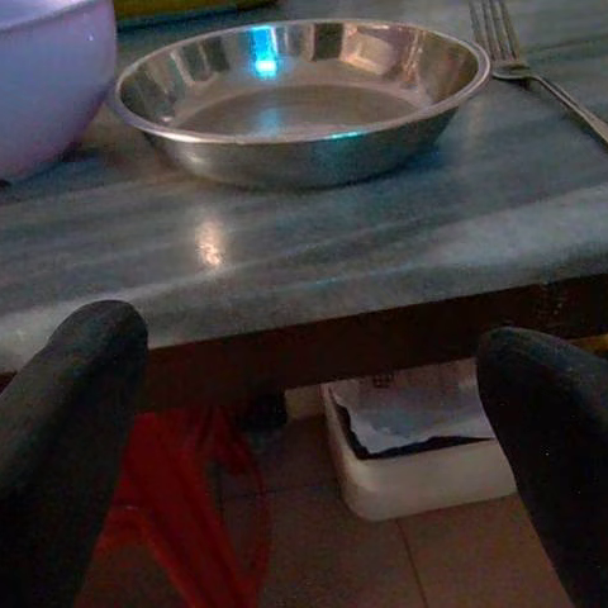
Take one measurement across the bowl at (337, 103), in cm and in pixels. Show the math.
Real size ≈ 13.5 cm
Endpoints: (109, 103), (462, 103)
Size in pixels = 462 − 109 = 353 px
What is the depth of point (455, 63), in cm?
22.5
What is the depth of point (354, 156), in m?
0.177
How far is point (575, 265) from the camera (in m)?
0.160
